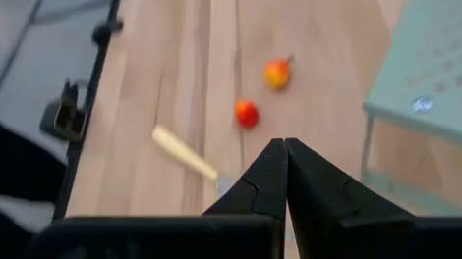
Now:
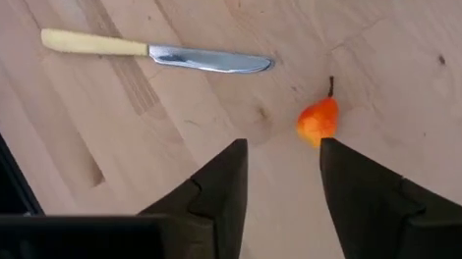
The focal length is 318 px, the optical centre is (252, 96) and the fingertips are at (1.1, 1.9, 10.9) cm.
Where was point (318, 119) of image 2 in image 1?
out of view
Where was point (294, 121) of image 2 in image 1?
out of view
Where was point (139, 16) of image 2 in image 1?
[224, 152]
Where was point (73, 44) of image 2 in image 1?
[170, 145]
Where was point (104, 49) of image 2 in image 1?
[187, 159]
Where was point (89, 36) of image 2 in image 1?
[183, 145]
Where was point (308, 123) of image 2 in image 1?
out of view
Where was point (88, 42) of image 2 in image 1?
[180, 149]
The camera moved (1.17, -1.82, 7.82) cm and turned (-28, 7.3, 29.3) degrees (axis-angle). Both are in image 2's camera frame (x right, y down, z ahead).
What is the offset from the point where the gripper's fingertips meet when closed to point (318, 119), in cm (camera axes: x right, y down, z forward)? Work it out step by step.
Same point in image 1: out of view, so can't triangulate
Depth ≈ 21.3 cm
Right of the camera = (x - centre x) * depth / focal length = (318 - 252) * 21.3 / 318 = 4.4 cm
Down from the camera = (y - centre y) * depth / focal length = (119 - 96) * 21.3 / 318 = 1.5 cm
From the fingertips = (right, down, depth) - fingertips = (4.4, 1.5, 21.3) - (1.1, 1.9, 10.9) = (3.3, -0.4, 10.4) cm
Between the fingers? no
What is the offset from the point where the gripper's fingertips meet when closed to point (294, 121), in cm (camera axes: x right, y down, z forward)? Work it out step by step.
Same point in image 1: out of view, so can't triangulate
Depth ≈ 24.2 cm
Right of the camera = (x - centre x) * depth / focal length = (294 - 252) * 24.2 / 318 = 3.2 cm
Down from the camera = (y - centre y) * depth / focal length = (121 - 96) * 24.2 / 318 = 1.9 cm
From the fingertips = (right, down, depth) - fingertips = (3.2, 1.9, 24.2) - (1.1, 1.9, 10.9) = (2.1, 0.0, 13.3) cm
Between the fingers? no
